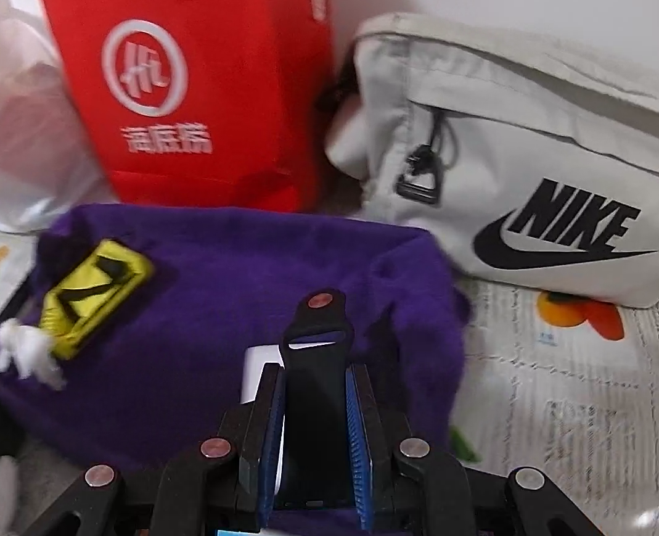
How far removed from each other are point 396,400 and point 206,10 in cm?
26.3

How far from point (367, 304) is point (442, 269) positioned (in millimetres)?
56

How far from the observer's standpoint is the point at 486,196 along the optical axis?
0.745ft

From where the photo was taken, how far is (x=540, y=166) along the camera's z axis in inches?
8.06

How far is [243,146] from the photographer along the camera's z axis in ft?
0.89

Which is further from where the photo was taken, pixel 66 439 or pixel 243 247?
pixel 243 247

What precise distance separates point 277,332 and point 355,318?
5.4 cm

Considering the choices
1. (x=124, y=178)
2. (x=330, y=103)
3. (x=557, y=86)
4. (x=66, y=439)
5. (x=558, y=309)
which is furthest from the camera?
(x=124, y=178)

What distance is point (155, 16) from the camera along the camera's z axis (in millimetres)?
206

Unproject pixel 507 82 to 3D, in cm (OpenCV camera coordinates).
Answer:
(11.0, -11.4, 19.5)

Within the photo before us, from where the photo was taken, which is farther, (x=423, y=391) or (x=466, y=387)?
(x=466, y=387)

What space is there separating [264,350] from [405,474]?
148 millimetres

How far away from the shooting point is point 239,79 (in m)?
0.23

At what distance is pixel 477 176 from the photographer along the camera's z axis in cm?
22.5

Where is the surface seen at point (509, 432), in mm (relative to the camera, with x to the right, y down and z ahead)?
(110, 99, 196)

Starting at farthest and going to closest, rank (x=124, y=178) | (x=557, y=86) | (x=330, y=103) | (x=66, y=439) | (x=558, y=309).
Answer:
(x=124, y=178), (x=330, y=103), (x=558, y=309), (x=557, y=86), (x=66, y=439)

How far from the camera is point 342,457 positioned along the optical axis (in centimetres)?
10.2

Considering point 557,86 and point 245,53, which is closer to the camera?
point 557,86

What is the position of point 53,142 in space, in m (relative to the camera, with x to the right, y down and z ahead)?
(-0.290, -0.137, 0.309)

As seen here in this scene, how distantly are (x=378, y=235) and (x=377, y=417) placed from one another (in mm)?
190

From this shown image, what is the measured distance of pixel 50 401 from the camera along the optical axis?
0.691 ft

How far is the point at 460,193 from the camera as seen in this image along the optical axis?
235 millimetres

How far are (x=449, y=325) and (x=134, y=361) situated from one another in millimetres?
213
